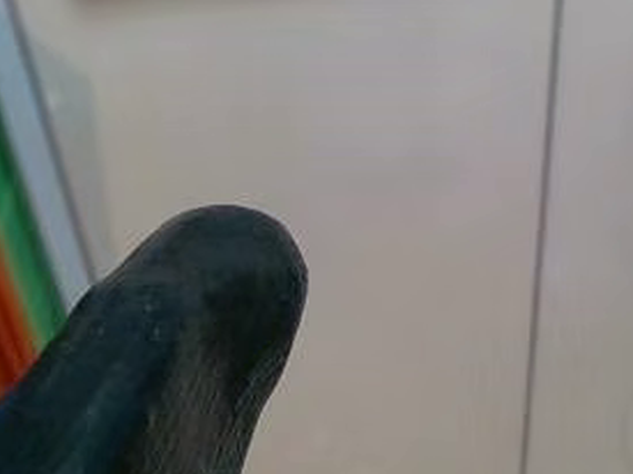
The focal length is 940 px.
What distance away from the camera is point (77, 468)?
0.065 m

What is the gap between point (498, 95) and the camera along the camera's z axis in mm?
550

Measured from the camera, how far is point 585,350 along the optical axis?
714 millimetres

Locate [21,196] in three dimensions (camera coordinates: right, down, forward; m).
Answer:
(-0.162, -0.024, 0.554)

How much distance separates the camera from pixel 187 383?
0.256 ft

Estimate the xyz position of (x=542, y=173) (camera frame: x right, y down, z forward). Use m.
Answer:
(0.145, -0.040, 0.593)

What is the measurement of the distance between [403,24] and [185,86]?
0.402 ft

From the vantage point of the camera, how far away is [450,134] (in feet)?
1.850

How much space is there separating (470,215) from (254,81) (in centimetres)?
17.5

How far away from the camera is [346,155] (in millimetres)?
563

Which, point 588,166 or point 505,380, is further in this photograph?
point 505,380

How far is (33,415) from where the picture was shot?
68mm

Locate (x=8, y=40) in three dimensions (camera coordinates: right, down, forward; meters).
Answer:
(-0.151, -0.098, 0.488)

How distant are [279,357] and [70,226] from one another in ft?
1.571

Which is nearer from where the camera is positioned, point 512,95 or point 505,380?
point 512,95

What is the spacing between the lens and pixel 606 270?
25.93 inches

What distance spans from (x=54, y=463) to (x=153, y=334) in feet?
0.045

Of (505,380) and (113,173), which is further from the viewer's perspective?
(505,380)

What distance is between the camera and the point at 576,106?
0.564m

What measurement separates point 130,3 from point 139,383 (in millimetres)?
438

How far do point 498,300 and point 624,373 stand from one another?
0.154 metres
